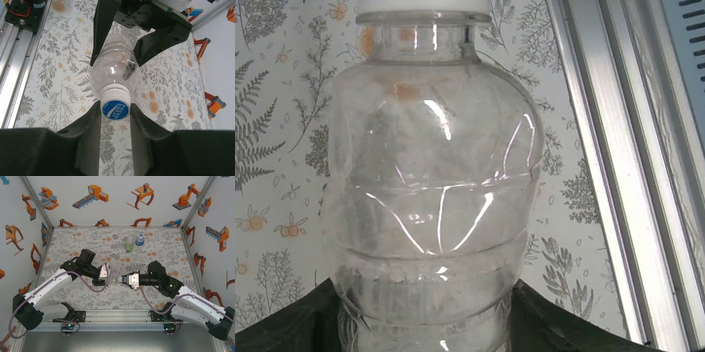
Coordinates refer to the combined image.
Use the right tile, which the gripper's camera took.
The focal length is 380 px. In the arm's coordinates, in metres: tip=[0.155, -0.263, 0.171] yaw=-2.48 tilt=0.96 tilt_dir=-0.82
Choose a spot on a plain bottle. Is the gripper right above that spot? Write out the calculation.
Plain bottle: at (433, 209)
Going straight down, the gripper lands at: (428, 277)
Gap right in the picture ≈ 0.011 m
Gap up in the picture ≈ 0.017 m
Picture right, in the arm's axes = (cos(yaw), sin(yaw)) = (cos(-2.48), sin(-2.48)) = (-0.789, -0.614)
Picture up, in the arm's axes = (-sin(yaw), cos(yaw)) = (0.614, -0.789)
Move = gap right · picture right + gap up · picture up = 0.011 · (-0.789, -0.614) + 0.017 · (0.614, -0.789) = (0.002, -0.020) m
Goal = tip + move = (0.155, -0.263) + (0.002, -0.020) = (0.157, -0.283) m
Length of the move = √(0.002² + (-0.020)²) = 0.02010 m
Lined up (within 0.02 m)? 0.02010 ≥ 0.02, so no
